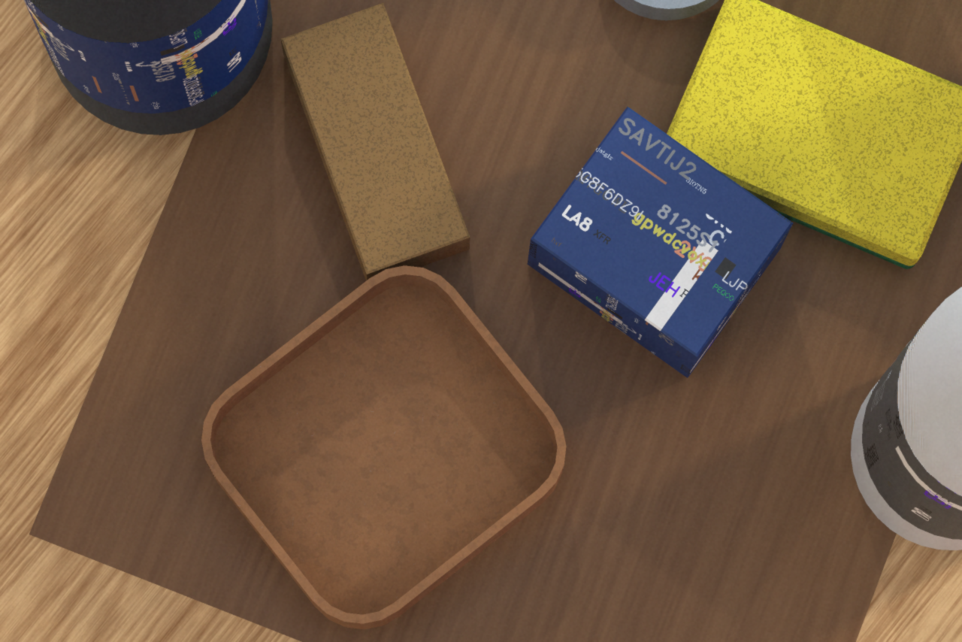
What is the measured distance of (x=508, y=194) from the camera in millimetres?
1471

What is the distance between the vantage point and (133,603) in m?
1.445

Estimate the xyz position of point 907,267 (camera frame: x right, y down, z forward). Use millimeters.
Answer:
(164, -21, 1463)

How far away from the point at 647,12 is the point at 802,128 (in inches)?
3.05

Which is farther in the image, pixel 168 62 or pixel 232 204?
pixel 232 204

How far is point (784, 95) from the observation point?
1454 millimetres

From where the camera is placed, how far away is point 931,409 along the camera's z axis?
4.141 feet

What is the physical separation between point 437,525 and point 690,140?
0.175 metres

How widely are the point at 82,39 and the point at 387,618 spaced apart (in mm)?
253

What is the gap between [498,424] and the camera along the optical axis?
1.454 meters

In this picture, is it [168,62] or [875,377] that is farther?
[875,377]

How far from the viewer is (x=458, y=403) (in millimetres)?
1455

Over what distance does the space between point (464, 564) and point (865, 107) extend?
23.2 centimetres

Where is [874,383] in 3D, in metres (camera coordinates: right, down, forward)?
(0.151, 0.024, 1.461)

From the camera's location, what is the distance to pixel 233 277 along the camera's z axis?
4.806ft

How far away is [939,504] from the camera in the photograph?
134.1cm

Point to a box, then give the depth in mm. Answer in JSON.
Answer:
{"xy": [657, 241], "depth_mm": 1412}
